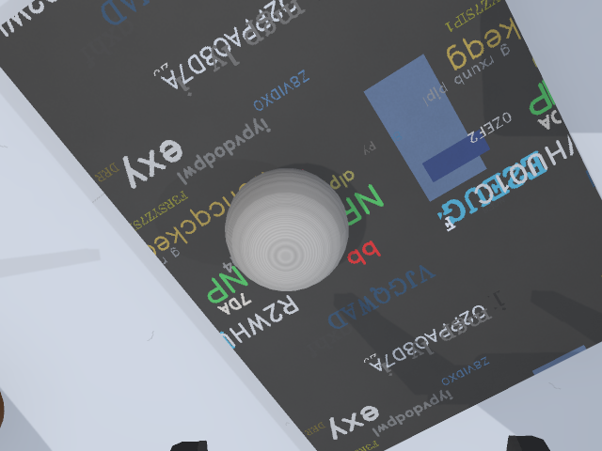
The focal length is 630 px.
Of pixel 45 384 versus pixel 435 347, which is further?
pixel 45 384

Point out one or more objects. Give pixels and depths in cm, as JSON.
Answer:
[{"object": "ball", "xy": [286, 229], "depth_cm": 19.8}, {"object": "book", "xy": [409, 163], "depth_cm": 23.3}]

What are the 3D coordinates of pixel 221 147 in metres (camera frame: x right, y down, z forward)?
(-0.029, -0.029, 0.230)

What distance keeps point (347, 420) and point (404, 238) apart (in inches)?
3.58

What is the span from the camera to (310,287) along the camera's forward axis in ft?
0.831

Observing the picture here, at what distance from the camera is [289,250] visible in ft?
0.654

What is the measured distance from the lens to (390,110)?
0.738 feet

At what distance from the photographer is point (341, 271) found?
0.821 ft

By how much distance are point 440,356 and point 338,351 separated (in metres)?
0.044

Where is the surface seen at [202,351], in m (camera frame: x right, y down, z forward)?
(-0.044, 0.057, 0.284)

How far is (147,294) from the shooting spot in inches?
10.74

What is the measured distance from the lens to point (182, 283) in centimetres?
25.2

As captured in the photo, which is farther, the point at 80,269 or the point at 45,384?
the point at 45,384

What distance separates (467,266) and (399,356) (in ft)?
0.162

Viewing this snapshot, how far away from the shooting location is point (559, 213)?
0.240 metres

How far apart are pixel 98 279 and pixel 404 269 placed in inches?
5.07

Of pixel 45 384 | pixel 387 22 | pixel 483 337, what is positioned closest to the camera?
pixel 387 22

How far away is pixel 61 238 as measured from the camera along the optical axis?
262 millimetres
